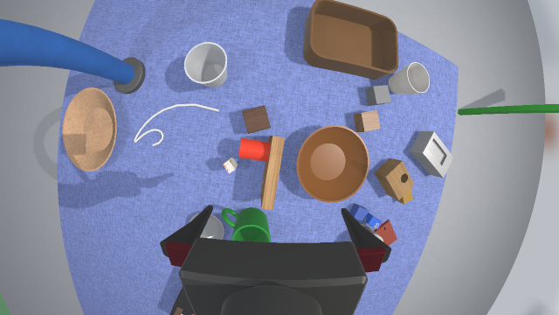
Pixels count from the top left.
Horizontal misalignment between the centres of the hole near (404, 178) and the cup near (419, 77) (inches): 9 in
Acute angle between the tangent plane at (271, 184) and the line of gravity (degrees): 90°
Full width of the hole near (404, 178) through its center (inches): 1 in
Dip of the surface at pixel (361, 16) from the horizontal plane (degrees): 90°
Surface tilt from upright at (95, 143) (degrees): 90°
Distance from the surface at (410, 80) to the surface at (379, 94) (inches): 5 in
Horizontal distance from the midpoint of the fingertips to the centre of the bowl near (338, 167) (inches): 6 in
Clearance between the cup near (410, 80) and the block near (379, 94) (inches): 1 in
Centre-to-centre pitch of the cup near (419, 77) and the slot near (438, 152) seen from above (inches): 8 in
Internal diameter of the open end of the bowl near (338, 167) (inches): 6 in
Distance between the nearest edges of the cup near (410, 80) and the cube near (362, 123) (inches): 3 in
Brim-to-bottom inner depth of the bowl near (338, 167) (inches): 2 in
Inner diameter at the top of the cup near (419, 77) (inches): 3 in
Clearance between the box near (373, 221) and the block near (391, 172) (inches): 3 in
